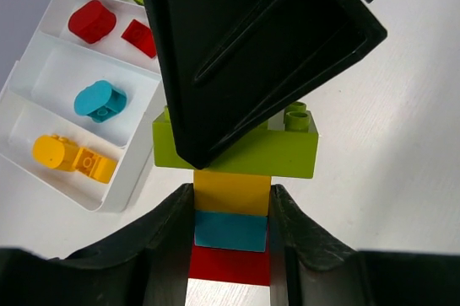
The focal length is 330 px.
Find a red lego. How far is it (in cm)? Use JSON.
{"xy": [93, 21], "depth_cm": 46.3}
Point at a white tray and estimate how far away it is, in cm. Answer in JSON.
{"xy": [59, 65], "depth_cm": 51.3}
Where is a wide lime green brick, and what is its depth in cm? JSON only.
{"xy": [267, 152], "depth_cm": 12.5}
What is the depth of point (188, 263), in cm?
12.8
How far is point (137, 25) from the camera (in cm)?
44.5
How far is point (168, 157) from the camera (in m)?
0.129
